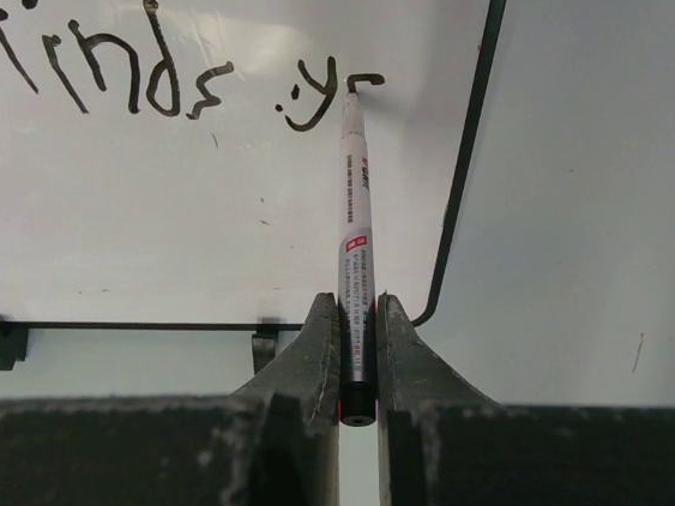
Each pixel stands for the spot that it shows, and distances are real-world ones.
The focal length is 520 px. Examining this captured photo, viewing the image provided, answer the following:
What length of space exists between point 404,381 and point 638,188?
1.026 feet

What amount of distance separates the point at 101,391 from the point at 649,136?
0.384 metres

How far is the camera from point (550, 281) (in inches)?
12.58

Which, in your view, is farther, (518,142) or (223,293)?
(518,142)

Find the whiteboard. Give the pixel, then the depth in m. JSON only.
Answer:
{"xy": [151, 233], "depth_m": 0.257}

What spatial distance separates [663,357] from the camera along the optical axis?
313 mm

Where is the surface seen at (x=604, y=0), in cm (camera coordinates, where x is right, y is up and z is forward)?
(18.5, 17.4, 34.1)

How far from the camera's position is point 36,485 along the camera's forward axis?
3.3 centimetres

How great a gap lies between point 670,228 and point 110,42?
33.3cm

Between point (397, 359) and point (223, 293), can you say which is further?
point (223, 293)

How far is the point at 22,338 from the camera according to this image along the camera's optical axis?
0.312m

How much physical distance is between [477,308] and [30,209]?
0.248 meters

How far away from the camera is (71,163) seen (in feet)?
0.752

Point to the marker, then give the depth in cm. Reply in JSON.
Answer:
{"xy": [354, 221], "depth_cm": 15.2}

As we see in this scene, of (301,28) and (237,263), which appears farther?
(237,263)

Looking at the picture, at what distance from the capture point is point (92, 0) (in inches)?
7.23

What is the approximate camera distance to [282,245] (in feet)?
0.863

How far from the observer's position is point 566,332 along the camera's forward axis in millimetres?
316

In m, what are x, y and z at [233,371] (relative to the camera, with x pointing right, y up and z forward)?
(-0.062, -0.071, 0.316)
